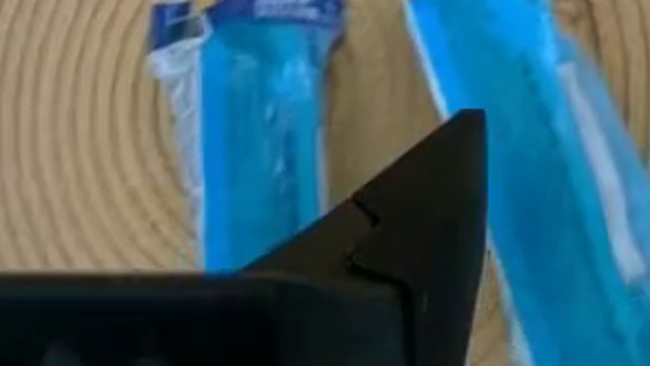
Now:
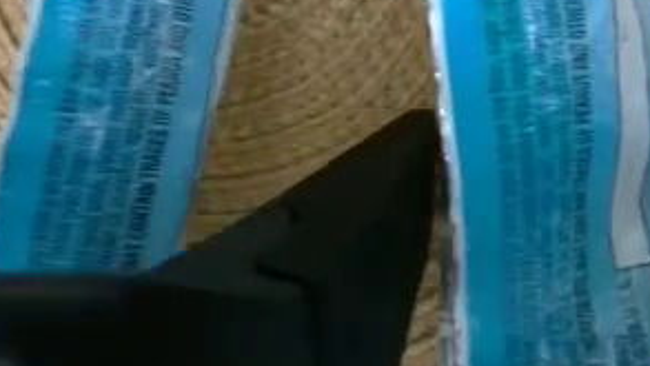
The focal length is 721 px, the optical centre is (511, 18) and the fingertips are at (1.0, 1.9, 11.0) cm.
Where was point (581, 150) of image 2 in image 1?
[572, 202]
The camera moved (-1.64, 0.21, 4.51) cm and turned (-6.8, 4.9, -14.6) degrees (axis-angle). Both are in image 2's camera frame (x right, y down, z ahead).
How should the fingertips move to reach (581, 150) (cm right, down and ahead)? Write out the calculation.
Match in image 1: (572, 202)
Lens distortion: small
Without the rotation = (572, 202) rotated by (6.8, -4.9, 14.6) degrees = (474, 115)
Shift in x = 474 - 581 = -107 px
Pixels from centre = 474 - 511 = -37 px
Depth = (focal length * move right - pixels from centre * move ahead) / shift = (721 * (-1.64) - (-37) * 4.51) / (-107) = (-1182.44 - (-166.87)) / (-107) = -1015.57 / (-107) = 9.5 cm
Right of the camera = (x - centre x) * depth / focal length = (581 - 511) * 9.5 / 721 = 0.9 cm
Down from the camera = (y - centre y) * depth / focal length = (150 - 18) * 9.5 / 721 = 1.7 cm
From the fingertips = (right, down, depth) - fingertips = (0.9, 1.7, 9.5) - (1.0, 1.9, 11.0) = (-0.1, -0.2, -1.5) cm
Would closing now pinch that exact spot? yes
